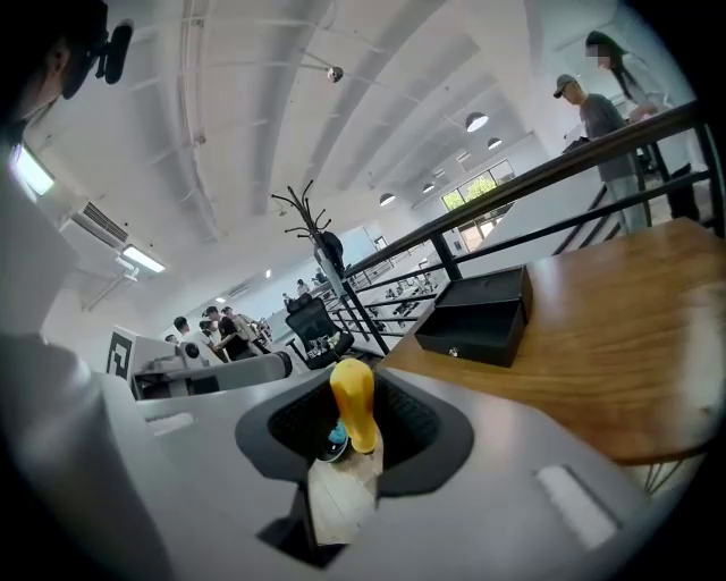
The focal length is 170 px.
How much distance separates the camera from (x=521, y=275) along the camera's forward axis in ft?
1.091

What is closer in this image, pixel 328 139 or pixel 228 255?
pixel 328 139

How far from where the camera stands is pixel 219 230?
330.5 cm

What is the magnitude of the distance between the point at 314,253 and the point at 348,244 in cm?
429.0

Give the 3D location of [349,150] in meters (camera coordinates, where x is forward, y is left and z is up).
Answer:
(3.522, 0.282, 3.346)

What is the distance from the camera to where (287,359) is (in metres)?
0.132

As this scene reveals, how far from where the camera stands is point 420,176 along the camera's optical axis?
220.11 inches

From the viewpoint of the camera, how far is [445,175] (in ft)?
16.467

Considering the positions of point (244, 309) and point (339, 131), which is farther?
point (244, 309)

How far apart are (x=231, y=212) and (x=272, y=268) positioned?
1.710 metres

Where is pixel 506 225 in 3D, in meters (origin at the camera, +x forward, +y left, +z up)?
(1.487, -1.585, 0.683)

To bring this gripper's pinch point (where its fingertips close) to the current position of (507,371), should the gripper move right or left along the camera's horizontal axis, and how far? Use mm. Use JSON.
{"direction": "right", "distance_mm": 270}

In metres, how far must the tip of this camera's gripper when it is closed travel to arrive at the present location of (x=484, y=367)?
0.319

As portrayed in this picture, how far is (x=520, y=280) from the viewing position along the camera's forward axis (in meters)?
0.322

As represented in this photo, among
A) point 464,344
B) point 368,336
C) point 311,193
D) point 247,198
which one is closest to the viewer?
point 464,344

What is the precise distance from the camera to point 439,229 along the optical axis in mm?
753

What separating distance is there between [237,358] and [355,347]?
2082 millimetres

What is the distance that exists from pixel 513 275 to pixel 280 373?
0.523m

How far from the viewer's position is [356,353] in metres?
2.142

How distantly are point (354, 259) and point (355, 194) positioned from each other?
2153 millimetres

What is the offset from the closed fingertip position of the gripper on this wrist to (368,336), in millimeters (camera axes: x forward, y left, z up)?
(2055, -91, -577)

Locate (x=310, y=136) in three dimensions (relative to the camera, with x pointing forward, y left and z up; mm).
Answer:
(2671, 1014, 2988)

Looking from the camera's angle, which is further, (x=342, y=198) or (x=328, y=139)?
(x=342, y=198)

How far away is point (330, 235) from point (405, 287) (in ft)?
15.282

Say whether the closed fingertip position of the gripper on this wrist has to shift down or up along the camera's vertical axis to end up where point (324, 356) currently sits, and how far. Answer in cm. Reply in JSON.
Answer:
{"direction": "down", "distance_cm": 57.4}

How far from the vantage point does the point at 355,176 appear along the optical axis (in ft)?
15.211

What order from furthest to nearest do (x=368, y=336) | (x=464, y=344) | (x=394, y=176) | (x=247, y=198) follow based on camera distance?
1. (x=394, y=176)
2. (x=247, y=198)
3. (x=368, y=336)
4. (x=464, y=344)
